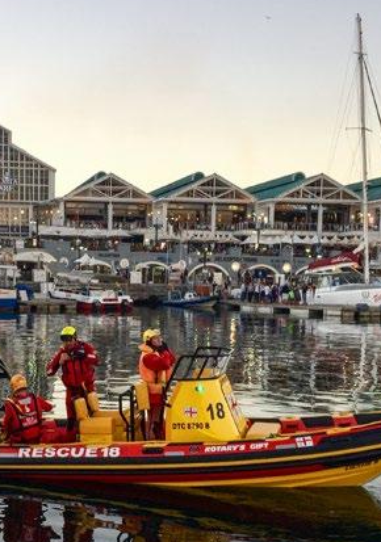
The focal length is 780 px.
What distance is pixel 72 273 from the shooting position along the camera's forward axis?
7869 cm

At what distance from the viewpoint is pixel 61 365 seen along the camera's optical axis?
13.3 meters

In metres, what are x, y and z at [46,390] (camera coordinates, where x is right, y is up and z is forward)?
(-4.51, -3.74, 24.17)

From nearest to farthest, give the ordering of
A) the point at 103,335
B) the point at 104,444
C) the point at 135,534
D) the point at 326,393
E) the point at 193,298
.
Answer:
1. the point at 135,534
2. the point at 104,444
3. the point at 326,393
4. the point at 103,335
5. the point at 193,298

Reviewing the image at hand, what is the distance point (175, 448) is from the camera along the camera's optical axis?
12.1 m

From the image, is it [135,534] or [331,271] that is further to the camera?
[331,271]

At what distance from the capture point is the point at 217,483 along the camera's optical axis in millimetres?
12111

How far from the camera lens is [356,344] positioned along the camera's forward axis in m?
41.0

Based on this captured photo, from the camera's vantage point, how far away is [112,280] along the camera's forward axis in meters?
79.8

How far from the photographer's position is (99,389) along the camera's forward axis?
23.7 meters

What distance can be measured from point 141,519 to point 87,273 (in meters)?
68.3

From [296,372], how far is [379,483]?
15849mm

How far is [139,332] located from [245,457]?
34.1 meters

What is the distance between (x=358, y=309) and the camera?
60.5 m

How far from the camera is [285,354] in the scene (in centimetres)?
3520

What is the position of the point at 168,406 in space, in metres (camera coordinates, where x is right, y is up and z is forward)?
(-0.35, -2.19, 12.58)

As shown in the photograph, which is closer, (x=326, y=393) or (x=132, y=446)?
(x=132, y=446)

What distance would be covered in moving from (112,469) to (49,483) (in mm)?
1290

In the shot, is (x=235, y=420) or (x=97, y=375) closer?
(x=235, y=420)

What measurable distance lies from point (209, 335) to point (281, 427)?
31.8 metres

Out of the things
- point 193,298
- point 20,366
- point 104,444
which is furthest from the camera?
point 193,298

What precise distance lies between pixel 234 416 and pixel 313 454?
5.10 ft

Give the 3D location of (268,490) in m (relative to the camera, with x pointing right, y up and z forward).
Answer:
(1.26, -3.53, 12.46)
